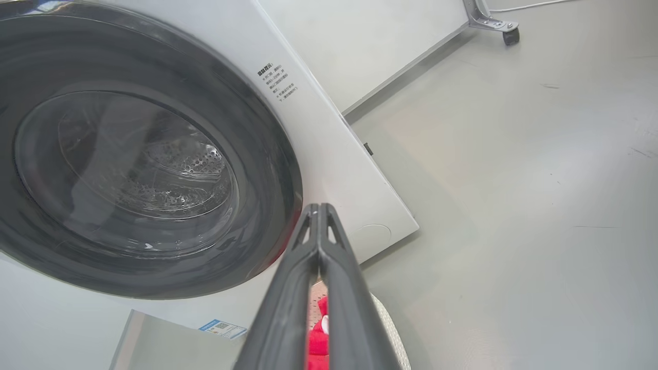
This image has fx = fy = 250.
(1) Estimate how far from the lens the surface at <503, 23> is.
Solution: 0.798 meters
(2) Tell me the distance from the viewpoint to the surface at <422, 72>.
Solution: 1.045 meters
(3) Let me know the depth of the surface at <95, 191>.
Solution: 0.406 meters
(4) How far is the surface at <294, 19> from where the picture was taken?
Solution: 0.824 meters
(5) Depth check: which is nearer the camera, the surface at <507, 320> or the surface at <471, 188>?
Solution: the surface at <507, 320>
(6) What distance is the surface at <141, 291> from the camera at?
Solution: 0.475 meters
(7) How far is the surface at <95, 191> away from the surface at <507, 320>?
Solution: 0.710 meters
